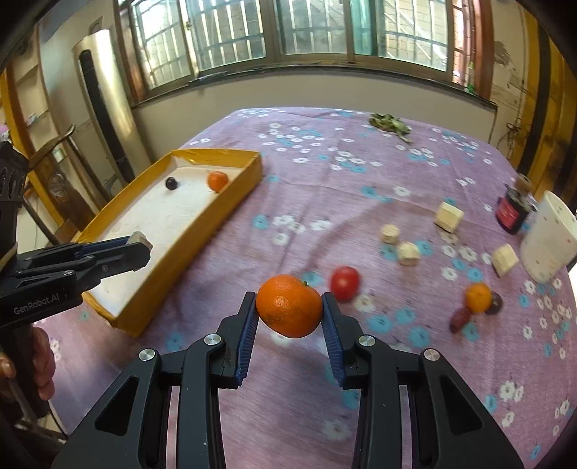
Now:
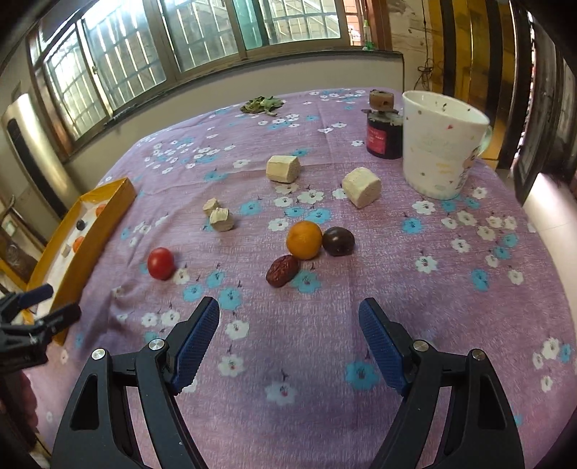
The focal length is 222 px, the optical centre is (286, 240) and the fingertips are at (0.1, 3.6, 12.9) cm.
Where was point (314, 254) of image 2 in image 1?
[480, 311]
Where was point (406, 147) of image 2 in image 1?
[532, 236]
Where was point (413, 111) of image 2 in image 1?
[551, 215]
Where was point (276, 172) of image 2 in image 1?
[446, 220]
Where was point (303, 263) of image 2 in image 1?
[471, 316]
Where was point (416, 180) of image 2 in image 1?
[530, 264]
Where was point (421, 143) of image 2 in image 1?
[546, 241]
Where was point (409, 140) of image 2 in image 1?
[538, 234]
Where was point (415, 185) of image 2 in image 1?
[527, 267]
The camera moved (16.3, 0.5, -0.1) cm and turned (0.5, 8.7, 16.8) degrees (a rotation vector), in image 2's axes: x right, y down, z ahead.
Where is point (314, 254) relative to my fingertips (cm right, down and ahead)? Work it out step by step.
Same point in image 1: (480, 311)
Lens distortion: too large to triangulate
Depth by eye ~ 17.9 cm
Right of the camera = (x - centre x) * depth / focal length = (314 - 286) * 17.9 / 222 = 2.3 cm
Down from the camera = (y - centre y) * depth / focal length = (254 - 240) * 17.9 / 222 = 1.1 cm
Offset = (right, down, depth) - fingertips = (2.3, 1.1, 17.9) - (0.1, 3.6, 12.9) = (2.2, -2.5, 5.0) cm
If I closed now, would that point be between the fingertips? no
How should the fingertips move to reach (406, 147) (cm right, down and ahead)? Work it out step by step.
Same point in image 1: (532, 236)
Lens distortion: too large to triangulate
Depth by eye ~ 20.3 cm
Right of the camera ~ 13.2 cm
Down from the camera ~ -10.3 cm
Offset = (right, down, depth) - fingertips = (13.2, -10.3, 20.3) - (0.1, 3.6, 12.9) = (13.1, -13.9, 7.4) cm
If I closed now, would that point be between the fingertips? no
